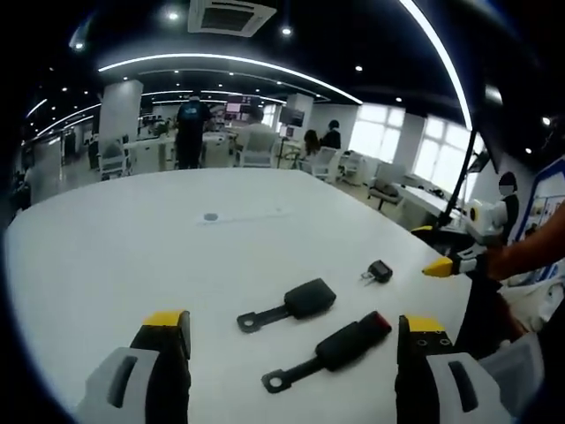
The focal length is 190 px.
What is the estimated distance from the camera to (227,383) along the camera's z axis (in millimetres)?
155

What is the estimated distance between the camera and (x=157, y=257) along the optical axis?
0.300 meters

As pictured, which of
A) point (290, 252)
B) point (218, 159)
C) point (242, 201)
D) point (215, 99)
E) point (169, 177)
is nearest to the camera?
point (290, 252)

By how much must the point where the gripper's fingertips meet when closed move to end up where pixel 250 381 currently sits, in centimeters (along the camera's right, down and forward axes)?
(-5.0, 12.1, 5.0)

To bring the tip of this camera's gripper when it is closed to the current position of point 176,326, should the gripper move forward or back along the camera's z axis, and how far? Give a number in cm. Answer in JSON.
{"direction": "back", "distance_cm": 4.2}

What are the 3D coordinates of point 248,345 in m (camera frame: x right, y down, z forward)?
(-0.054, 0.153, 0.209)

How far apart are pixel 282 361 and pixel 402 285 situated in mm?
326

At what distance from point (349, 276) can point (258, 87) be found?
22.298 feet

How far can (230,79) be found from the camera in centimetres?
417.6

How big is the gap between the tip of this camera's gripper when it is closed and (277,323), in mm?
158

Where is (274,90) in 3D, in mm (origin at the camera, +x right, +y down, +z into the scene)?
(-517, -4838, 5251)

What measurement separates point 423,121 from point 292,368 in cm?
541.5

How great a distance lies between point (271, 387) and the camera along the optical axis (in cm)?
16.2

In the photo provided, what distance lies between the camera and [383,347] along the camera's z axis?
0.227m

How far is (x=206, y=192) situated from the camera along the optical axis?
0.618 metres

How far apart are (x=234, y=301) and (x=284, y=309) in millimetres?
79

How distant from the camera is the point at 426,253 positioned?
1.774ft

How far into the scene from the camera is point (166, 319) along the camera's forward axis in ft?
0.254

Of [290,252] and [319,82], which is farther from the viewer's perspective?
[319,82]

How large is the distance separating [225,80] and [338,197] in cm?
593.6

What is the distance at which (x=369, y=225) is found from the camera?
25.16 inches

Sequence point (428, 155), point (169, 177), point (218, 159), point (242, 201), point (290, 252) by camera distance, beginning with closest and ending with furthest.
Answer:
point (290, 252) < point (242, 201) < point (169, 177) < point (218, 159) < point (428, 155)

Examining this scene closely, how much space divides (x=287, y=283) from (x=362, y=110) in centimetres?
615.4

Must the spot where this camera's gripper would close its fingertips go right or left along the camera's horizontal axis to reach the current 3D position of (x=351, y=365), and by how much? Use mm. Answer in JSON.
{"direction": "right", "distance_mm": 83}

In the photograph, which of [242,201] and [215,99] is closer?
[242,201]

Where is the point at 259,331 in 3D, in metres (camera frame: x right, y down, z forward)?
(-0.043, 0.143, 0.232)

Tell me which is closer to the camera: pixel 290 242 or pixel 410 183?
pixel 290 242
